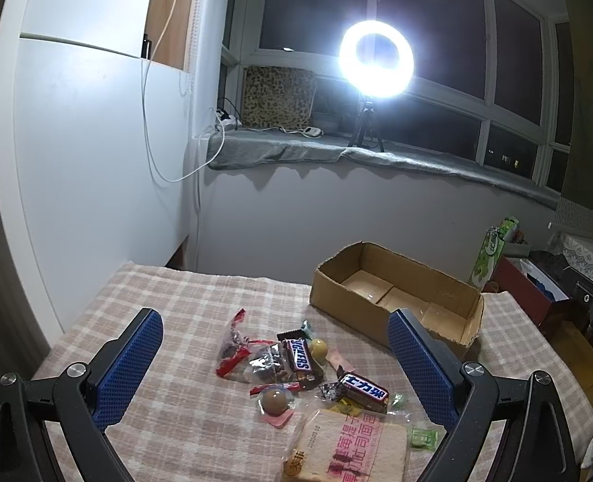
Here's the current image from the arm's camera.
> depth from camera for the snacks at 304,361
About 31.3 cm.
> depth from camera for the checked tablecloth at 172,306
About 38.6 cm.
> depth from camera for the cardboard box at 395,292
About 48.8 cm.
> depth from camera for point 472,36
About 119.6 cm.
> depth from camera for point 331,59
About 127.9 cm.
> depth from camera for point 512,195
About 86.2 cm.
